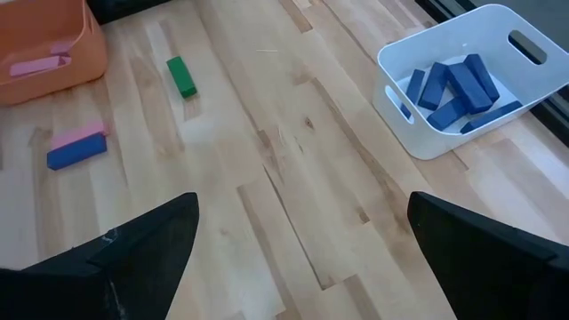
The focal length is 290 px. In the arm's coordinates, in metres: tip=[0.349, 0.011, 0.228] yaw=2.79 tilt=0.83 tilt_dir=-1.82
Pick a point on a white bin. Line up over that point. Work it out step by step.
White bin: at (475, 34)
Where the gripper would land: (316, 270)
Error right in the image ≈ 0.231 m
Error up in the image ≈ 0.297 m
Image right, in the arm's axes = (cos(yaw), sin(yaw)) = (cos(2.79), sin(2.79)) = (-0.939, 0.344)
Image up, in the arm's axes = (-sin(yaw), cos(yaw)) = (-0.344, -0.939)
Move = error right * image right + error up * image up = 0.231 * (-0.939, 0.344) + 0.297 * (-0.344, -0.939) = (-0.319, -0.199) m
Goal = tip + move = (0.349, 0.011) + (-0.319, -0.199) = (0.030, -0.188) m
Length of the move = sqrt((-0.319)^2 + (-0.199)^2) = 0.376 m
Already lined up (within 0.02 m)? 0.376 >= 0.02, so no
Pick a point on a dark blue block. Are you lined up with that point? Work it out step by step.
Dark blue block: at (473, 61)
Where the gripper would land: (316, 270)
Error right in the image ≈ 0.229 m
Error up in the image ≈ 0.265 m
Image right, in the arm's axes = (cos(yaw), sin(yaw)) = (cos(2.79), sin(2.79)) = (-0.939, 0.344)
Image up, in the arm's axes = (-sin(yaw), cos(yaw)) = (-0.344, -0.939)
Move = error right * image right + error up * image up = 0.229 * (-0.939, 0.344) + 0.265 * (-0.344, -0.939) = (-0.306, -0.170) m
Goal = tip + move = (0.349, 0.011) + (-0.306, -0.170) = (0.043, -0.159) m
Length of the move = sqrt((-0.306)^2 + (-0.170)^2) = 0.350 m
Lined up (within 0.02 m)? 0.350 >= 0.02, so no
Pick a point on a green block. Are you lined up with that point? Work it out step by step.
Green block: at (176, 66)
Where the gripper would land: (316, 270)
Error right in the image ≈ -0.205 m
Error up in the image ≈ 0.298 m
Image right, in the arm's axes = (cos(yaw), sin(yaw)) = (cos(2.79), sin(2.79)) = (-0.939, 0.344)
Image up, in the arm's axes = (-sin(yaw), cos(yaw)) = (-0.344, -0.939)
Move = error right * image right + error up * image up = -0.205 * (-0.939, 0.344) + 0.298 * (-0.344, -0.939) = (0.090, -0.350) m
Goal = tip + move = (0.349, 0.011) + (0.090, -0.350) = (0.439, -0.339) m
Length of the move = sqrt(0.090^2 + (-0.350)^2) = 0.361 m
Lined up (within 0.02 m)? 0.361 >= 0.02, so no
